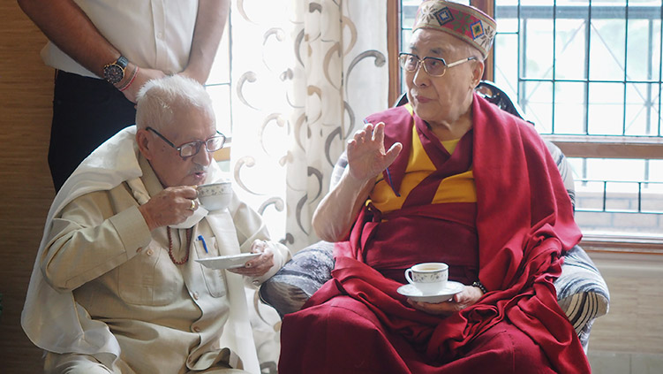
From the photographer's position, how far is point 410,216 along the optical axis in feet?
7.02

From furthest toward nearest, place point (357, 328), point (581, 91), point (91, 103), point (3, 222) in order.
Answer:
point (581, 91)
point (3, 222)
point (91, 103)
point (357, 328)

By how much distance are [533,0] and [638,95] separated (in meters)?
0.61

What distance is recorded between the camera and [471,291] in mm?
1949

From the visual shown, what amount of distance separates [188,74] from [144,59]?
137 millimetres

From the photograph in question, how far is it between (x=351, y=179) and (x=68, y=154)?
0.85 meters

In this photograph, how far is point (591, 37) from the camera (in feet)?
9.96

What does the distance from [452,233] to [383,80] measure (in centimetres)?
95

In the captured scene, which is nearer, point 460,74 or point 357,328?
point 357,328

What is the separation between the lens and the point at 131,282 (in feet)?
5.78

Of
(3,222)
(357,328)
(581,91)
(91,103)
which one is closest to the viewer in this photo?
(357,328)

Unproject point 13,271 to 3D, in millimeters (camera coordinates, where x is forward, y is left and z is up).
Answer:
(2527, 1127, -301)

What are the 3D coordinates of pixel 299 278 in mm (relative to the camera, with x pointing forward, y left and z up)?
(1993, 89, -257)

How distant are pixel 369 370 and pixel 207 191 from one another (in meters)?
0.59

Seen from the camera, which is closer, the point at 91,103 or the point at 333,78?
the point at 91,103

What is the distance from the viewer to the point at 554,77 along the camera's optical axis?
3086 millimetres

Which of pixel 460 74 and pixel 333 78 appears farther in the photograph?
pixel 333 78

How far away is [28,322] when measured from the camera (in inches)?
66.9

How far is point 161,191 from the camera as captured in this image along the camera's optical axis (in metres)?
1.71

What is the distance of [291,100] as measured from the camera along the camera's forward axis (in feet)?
9.12

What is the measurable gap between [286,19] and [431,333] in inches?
55.8

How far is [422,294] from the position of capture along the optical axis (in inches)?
69.9

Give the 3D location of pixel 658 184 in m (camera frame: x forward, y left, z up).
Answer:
(3.03, -1.39, 0.01)
